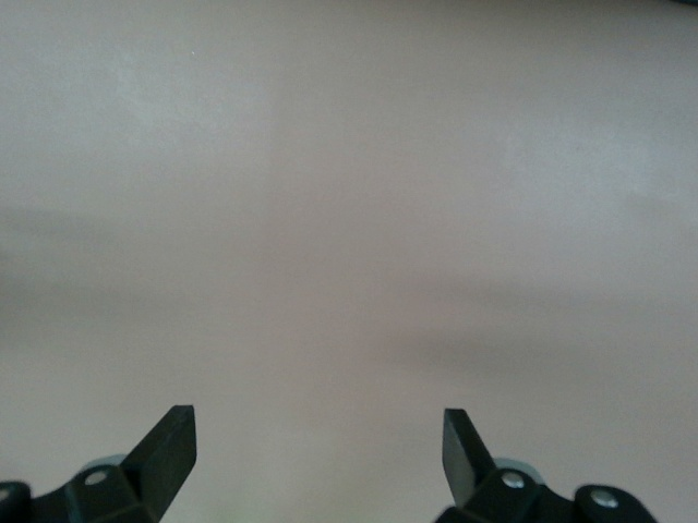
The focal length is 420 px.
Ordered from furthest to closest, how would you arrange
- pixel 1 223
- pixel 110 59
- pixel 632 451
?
pixel 632 451
pixel 1 223
pixel 110 59

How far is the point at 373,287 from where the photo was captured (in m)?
0.573

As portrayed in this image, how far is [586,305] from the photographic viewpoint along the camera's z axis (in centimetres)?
58.7

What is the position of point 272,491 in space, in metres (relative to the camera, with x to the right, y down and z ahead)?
(-0.120, 0.346, 0.633)

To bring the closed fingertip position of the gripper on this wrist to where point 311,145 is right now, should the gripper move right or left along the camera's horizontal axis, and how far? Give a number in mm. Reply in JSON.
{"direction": "left", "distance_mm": 40}

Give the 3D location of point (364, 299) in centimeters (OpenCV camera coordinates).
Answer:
(1.8, 4.9, 57.6)

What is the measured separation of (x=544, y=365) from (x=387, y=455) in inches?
10.43

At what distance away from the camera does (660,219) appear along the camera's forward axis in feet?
1.854

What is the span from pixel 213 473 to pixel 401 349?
338 mm

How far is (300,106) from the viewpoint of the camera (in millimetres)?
523

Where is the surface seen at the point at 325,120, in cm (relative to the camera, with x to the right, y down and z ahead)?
(-3.3, -17.9, 52.8)

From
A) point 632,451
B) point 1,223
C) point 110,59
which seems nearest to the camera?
point 110,59

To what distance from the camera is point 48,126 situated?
51.8 centimetres

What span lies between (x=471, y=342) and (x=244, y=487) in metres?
0.401

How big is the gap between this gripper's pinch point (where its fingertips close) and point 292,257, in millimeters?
410

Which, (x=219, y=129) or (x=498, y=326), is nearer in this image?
(x=219, y=129)

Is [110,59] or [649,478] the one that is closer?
[110,59]

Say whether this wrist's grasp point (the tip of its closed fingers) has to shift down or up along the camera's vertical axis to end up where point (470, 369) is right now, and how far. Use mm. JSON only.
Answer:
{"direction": "down", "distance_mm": 93}

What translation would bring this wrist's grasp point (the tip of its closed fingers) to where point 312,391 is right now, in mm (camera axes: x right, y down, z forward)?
(-45, 123, 437)

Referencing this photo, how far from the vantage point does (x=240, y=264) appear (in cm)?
56.2

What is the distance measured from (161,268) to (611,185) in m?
0.606

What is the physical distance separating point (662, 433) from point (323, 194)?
0.620 m

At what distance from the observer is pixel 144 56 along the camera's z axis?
1.657 feet

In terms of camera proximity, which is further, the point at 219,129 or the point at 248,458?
the point at 248,458

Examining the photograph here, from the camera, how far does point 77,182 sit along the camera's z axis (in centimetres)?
53.3

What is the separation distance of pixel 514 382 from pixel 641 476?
0.878ft

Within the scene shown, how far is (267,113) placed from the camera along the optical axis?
524 millimetres
